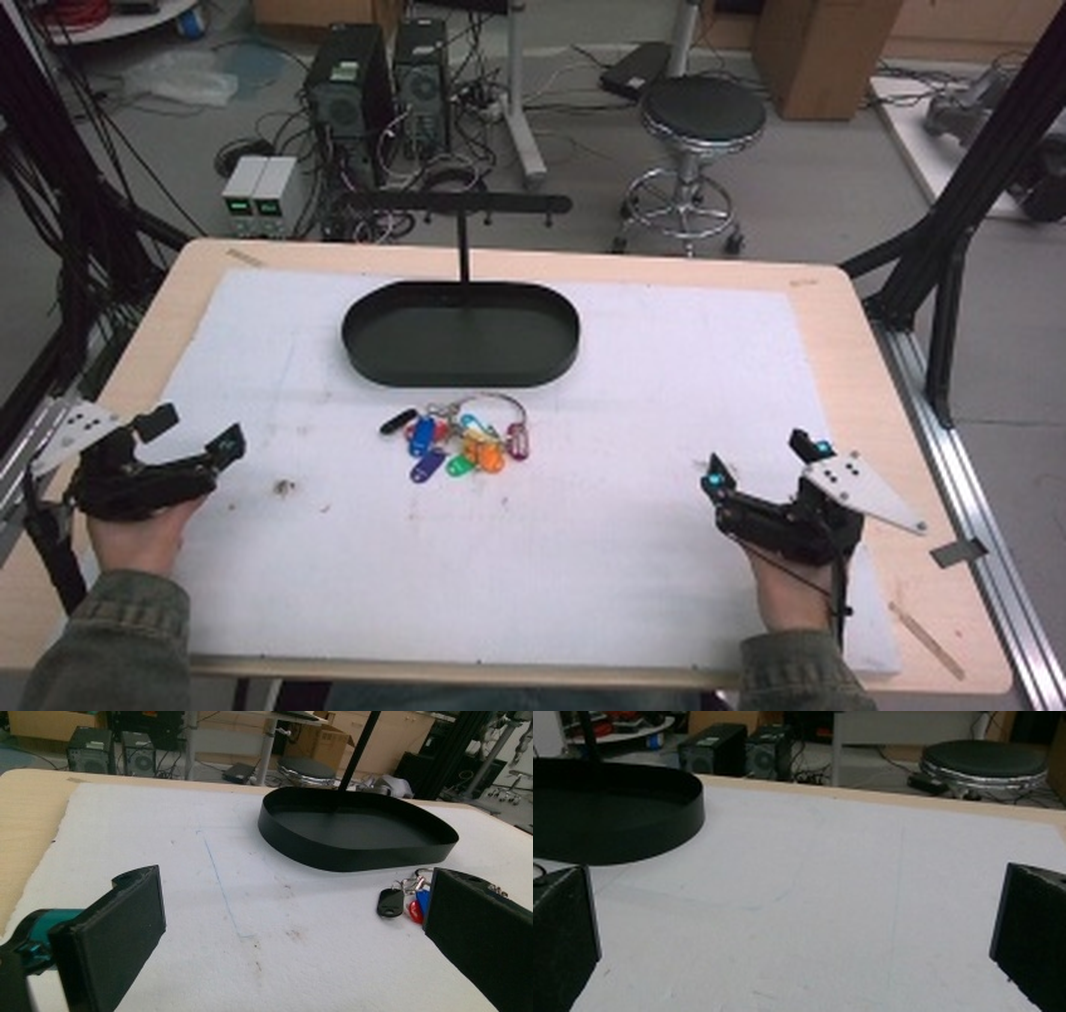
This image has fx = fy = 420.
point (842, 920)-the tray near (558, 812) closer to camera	point (842, 920)
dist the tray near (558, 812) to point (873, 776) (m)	2.170
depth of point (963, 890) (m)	0.301
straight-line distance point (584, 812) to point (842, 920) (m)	0.292
